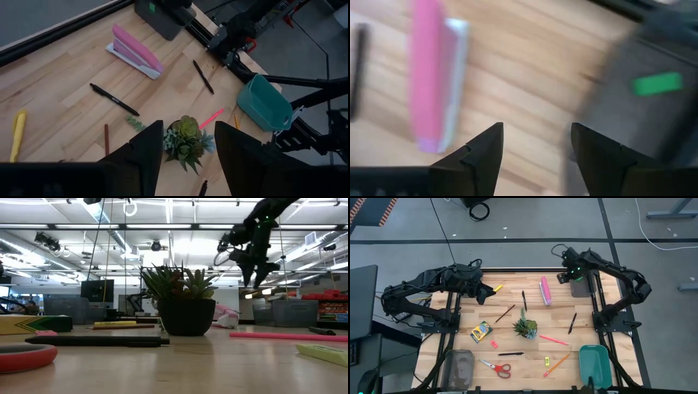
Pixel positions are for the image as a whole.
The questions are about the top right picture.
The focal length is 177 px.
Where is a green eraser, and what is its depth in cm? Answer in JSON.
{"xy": [657, 84], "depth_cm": 20.7}
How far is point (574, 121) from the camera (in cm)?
23.6
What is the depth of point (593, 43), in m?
0.220
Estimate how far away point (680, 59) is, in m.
0.200
